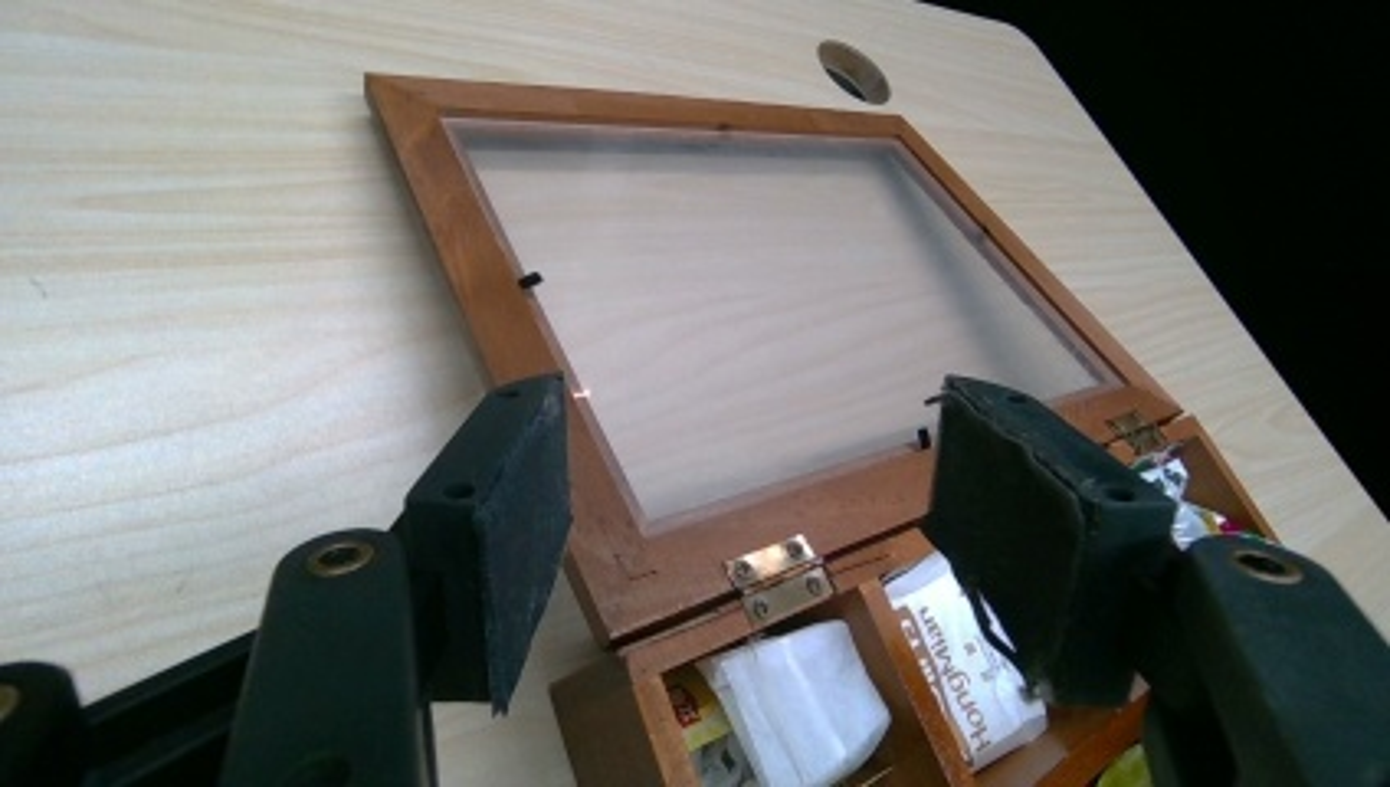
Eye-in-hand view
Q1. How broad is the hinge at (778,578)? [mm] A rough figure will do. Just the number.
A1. 15

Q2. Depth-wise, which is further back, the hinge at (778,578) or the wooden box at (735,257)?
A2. wooden box

